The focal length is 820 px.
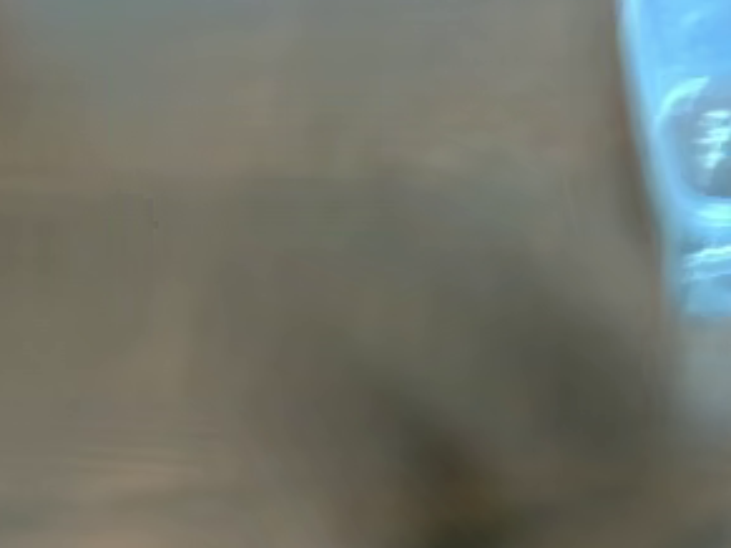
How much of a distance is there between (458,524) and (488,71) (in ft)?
0.88

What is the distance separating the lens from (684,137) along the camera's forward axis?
43.1 centimetres

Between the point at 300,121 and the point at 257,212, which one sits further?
the point at 300,121

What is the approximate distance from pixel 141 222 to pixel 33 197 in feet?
0.27

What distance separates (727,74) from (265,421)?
0.32m

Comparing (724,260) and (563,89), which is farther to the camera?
(563,89)

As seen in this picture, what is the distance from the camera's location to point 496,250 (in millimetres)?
419

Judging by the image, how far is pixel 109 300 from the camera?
452 millimetres

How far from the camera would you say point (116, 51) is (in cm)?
57.3

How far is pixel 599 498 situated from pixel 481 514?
4.9 cm

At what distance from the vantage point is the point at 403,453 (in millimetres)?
371

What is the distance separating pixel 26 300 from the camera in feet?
1.52

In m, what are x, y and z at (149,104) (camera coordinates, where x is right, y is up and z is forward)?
(-0.141, 0.112, 0.535)

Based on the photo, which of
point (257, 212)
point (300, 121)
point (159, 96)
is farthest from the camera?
point (159, 96)

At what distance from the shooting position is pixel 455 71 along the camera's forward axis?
0.49m

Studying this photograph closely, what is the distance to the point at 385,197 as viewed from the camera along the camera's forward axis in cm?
45.2

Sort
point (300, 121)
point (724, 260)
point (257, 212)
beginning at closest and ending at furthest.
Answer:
1. point (724, 260)
2. point (257, 212)
3. point (300, 121)

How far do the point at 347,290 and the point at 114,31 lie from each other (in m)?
0.30

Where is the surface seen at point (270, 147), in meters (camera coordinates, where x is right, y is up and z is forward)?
(-0.057, 0.077, 0.491)

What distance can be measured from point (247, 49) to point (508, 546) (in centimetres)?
36.2

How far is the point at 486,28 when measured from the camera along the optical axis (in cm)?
50.9

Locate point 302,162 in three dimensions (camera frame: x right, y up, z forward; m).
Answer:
(-0.036, 0.066, 0.479)

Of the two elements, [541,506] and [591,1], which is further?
[591,1]
